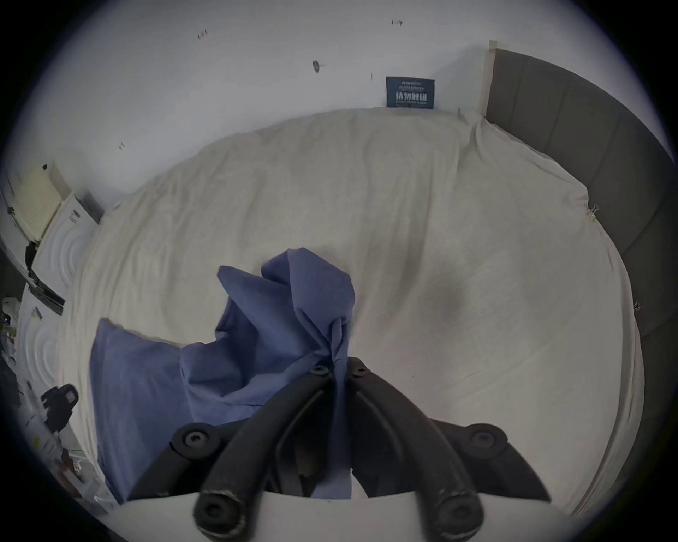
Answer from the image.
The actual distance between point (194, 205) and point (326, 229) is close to 303mm.
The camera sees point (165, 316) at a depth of 201mm.
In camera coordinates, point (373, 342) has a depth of 158mm.
